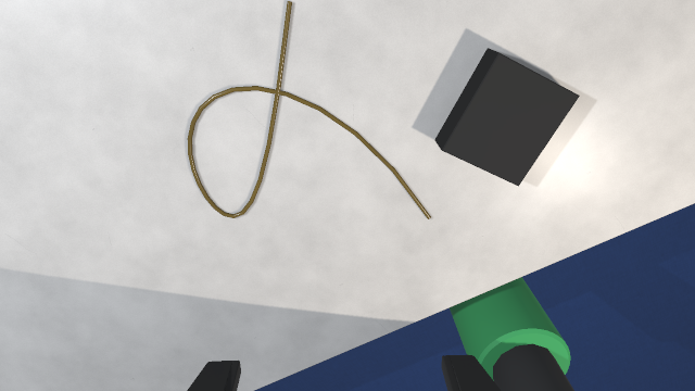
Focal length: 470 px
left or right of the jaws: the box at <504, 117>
right
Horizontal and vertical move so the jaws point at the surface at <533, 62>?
14.3 cm right, 3.6 cm up
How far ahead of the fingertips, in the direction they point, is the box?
about 22.3 cm
